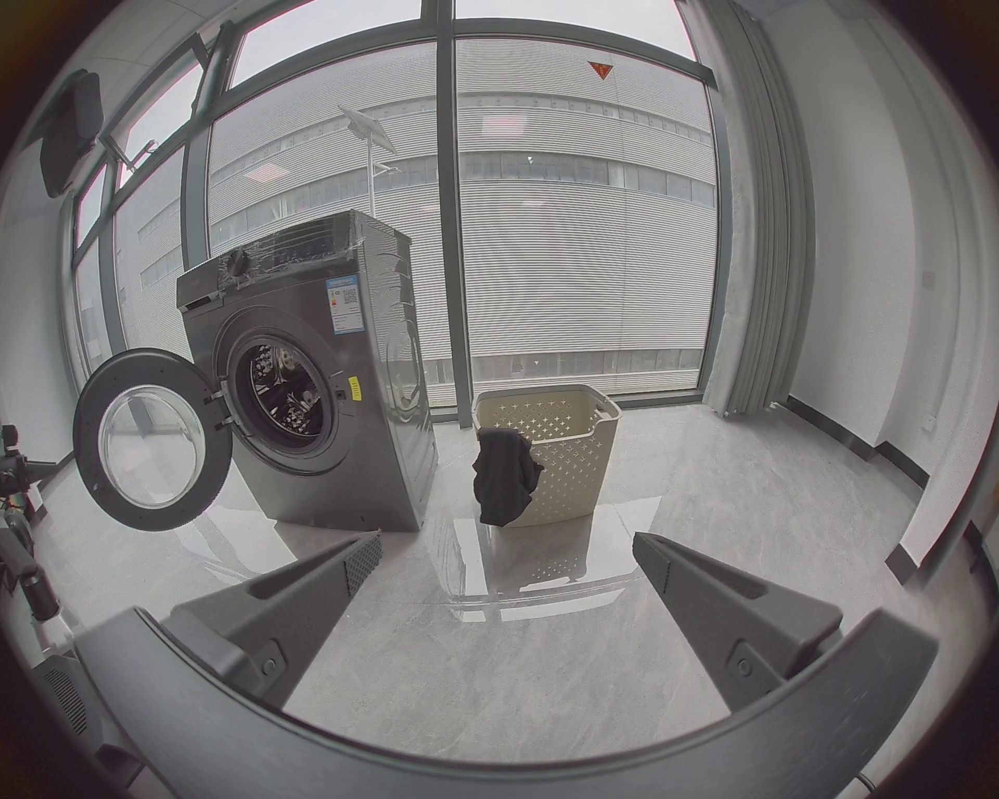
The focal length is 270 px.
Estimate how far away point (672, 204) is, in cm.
105.6
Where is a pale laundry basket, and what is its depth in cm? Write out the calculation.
Pixel: (567, 423)
Endpoints: (544, 386), (556, 521)
Size in pixels = √((556 − 544)² + (521 − 386)²) = 136 px
Actual size ≈ 41.5 cm
Distance from the camera = focal length × actual size / size in pixels = 270 × 41.5 / 136 = 82.4 cm
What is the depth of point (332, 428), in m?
0.58
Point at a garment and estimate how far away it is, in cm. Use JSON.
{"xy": [508, 475], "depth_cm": 58.8}
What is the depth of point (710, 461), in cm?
94.8
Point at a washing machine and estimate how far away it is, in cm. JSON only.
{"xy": [310, 453], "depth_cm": 60.7}
